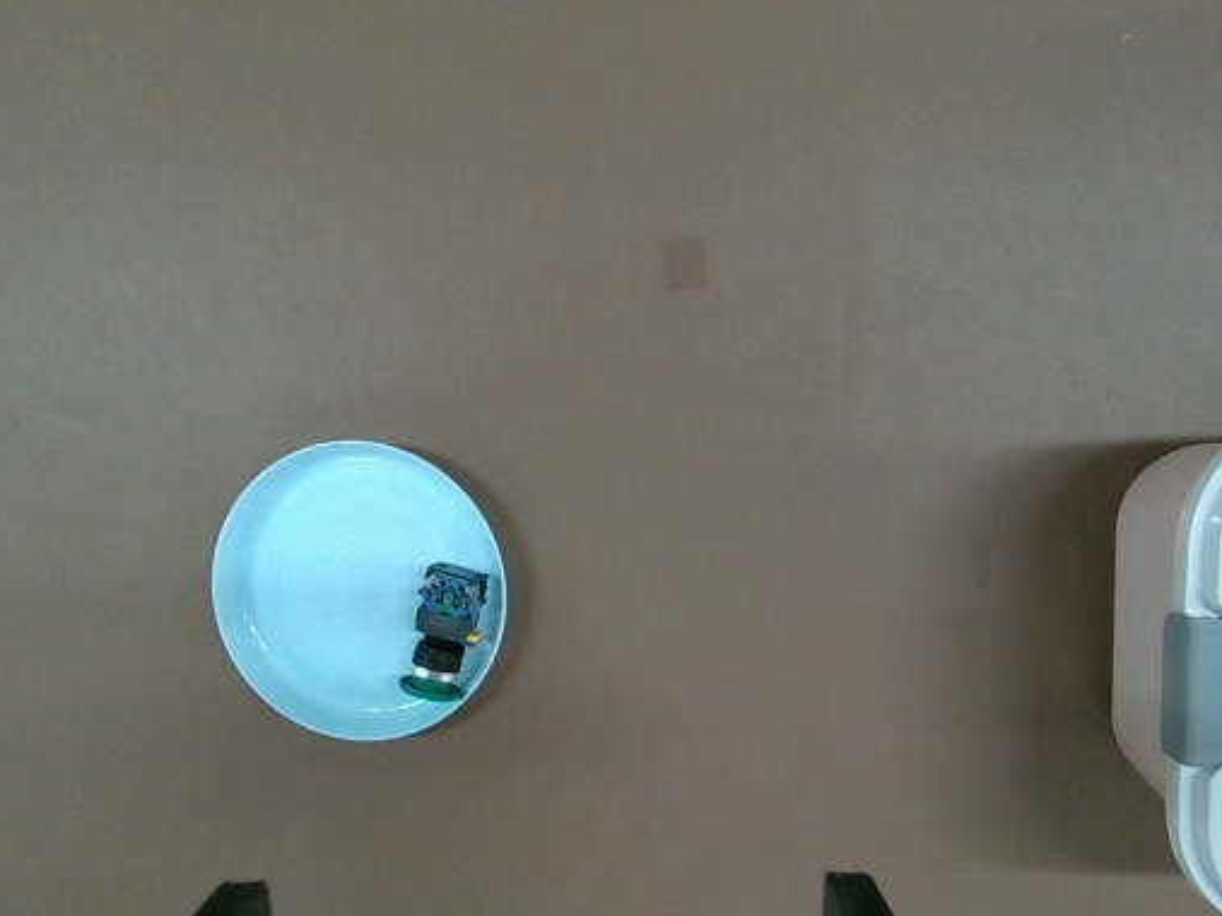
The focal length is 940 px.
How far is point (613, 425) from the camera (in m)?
0.55
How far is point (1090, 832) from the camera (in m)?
0.55
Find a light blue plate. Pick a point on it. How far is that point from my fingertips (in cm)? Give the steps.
Where the fingertips would meet: at (554, 894), depth ≈ 16.4 cm
Light blue plate: at (329, 541), depth ≈ 57.6 cm
Ahead = object depth - fingertip depth = 57.6 - 16.4 = 41.2 cm
Right of the fingertips ≈ -16.5 cm
Down from the fingertips ≈ -6.2 cm
Distance = sqrt(ahead^2 + right^2 + down^2) = sqrt(41.2^2 + (-16.5)^2 + (-6.2)^2) = 44.8 cm
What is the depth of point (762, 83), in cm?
52.1
